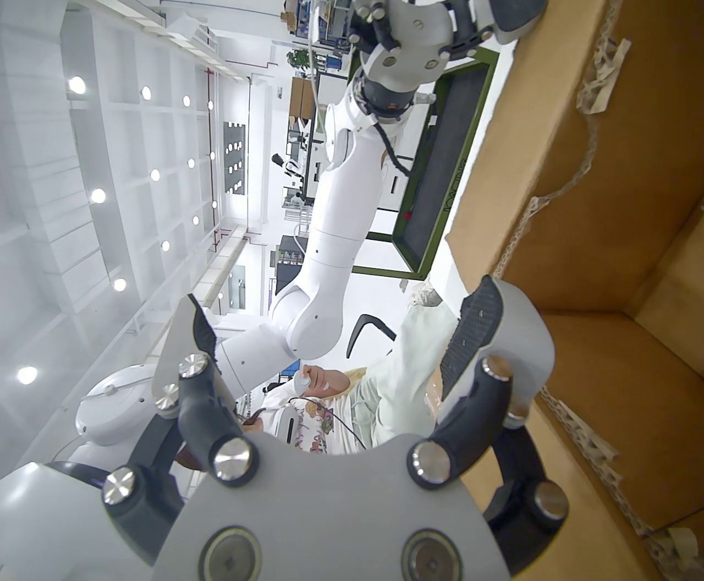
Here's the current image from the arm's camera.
camera proximity pixel (570,294) vs pixel (77,234): pixel (570,294)
pixel (94,139) z-depth (inches): 148.5
distance from camera to pixel (168,415) (inches): 3.0
dist pixel (77,234) to pixel (465,123) (inches): 220.5
pixel (573,110) z distance from camera (inches): 5.4
depth of pixel (476,86) (inches): 26.6
distance pixel (570,294) to pixel (476,86) (inches): 28.9
